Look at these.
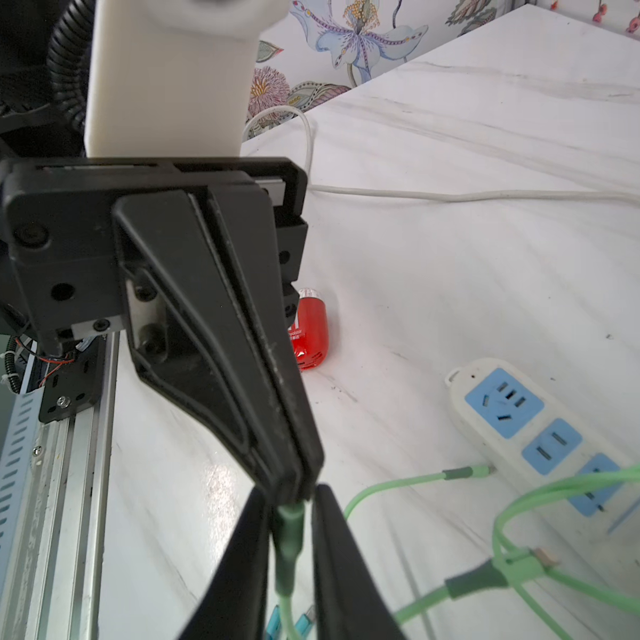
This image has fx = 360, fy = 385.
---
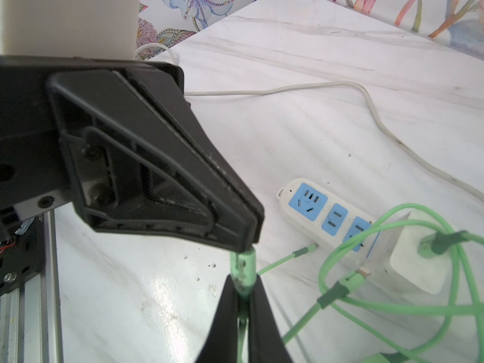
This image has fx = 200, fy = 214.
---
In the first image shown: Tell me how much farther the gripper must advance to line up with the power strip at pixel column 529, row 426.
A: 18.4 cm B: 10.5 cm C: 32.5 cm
B
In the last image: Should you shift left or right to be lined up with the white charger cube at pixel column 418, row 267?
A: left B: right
B
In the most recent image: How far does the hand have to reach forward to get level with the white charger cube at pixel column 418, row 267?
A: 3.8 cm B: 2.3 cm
A
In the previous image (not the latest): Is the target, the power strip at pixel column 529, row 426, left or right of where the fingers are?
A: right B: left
A
